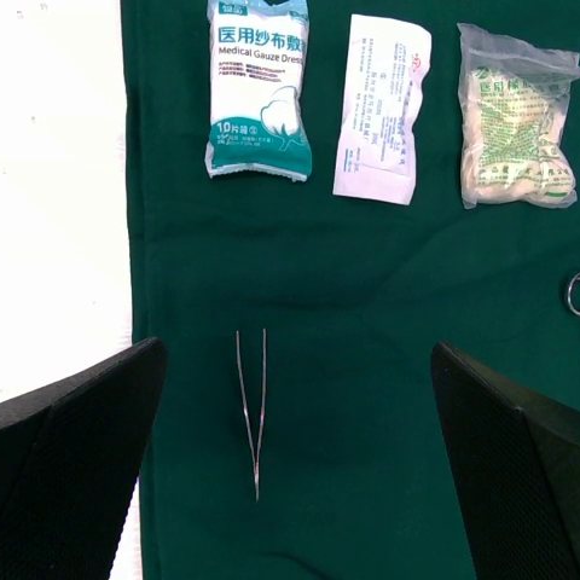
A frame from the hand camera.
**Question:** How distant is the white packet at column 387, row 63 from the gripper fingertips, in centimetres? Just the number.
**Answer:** 22

